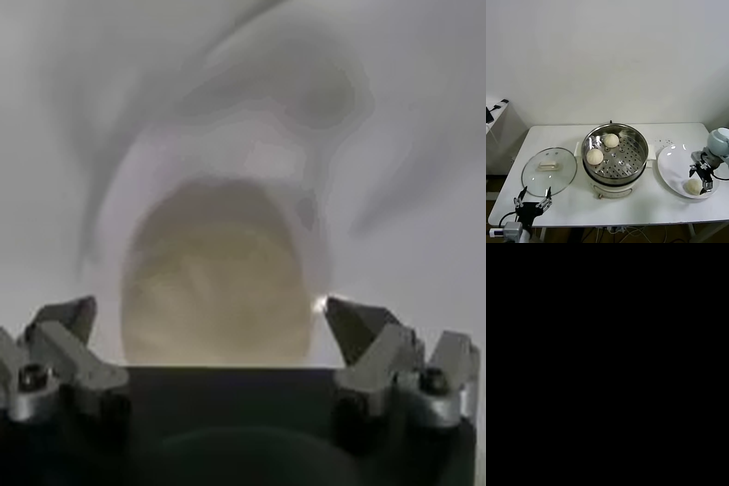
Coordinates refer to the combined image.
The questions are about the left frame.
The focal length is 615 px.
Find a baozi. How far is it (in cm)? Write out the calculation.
Location: (215, 270)
Opposite edges: (126, 272), (302, 272)
Span in the image = 302 - 126 = 176 px
Actual span ~ 7.2 cm
Depth = focal length * actual span / span in the image = 615 * 7.2 / 176 = 25.2 cm
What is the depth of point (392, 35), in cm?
24.7
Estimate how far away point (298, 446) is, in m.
0.133
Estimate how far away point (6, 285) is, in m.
0.279
